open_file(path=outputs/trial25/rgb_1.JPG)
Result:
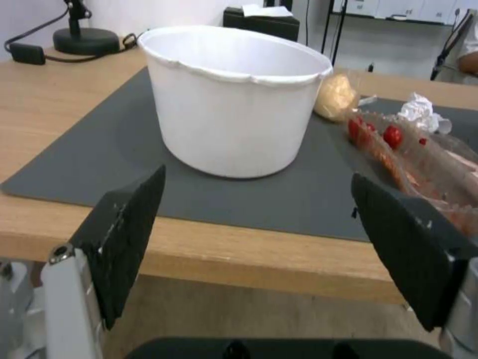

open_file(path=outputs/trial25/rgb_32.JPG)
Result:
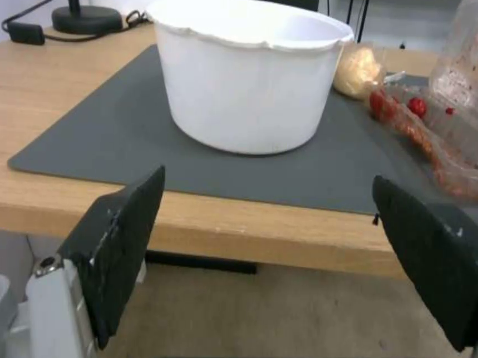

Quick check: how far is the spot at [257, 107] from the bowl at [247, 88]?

Estimated: 0.018 m.

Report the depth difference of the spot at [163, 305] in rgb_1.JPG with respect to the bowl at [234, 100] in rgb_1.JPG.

It's 0.813 m deeper.

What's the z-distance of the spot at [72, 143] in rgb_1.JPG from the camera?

Close to 0.287 m.

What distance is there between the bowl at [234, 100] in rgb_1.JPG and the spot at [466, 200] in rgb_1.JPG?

About 0.273 m.

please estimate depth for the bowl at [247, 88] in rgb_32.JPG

About 0.244 m from the camera.

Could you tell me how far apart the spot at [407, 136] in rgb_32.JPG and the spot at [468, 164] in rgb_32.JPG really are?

Somewhere around 0.069 m.

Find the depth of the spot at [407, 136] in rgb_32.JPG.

Around 0.341 m.

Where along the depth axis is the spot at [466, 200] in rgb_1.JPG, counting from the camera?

Close to 0.269 m.

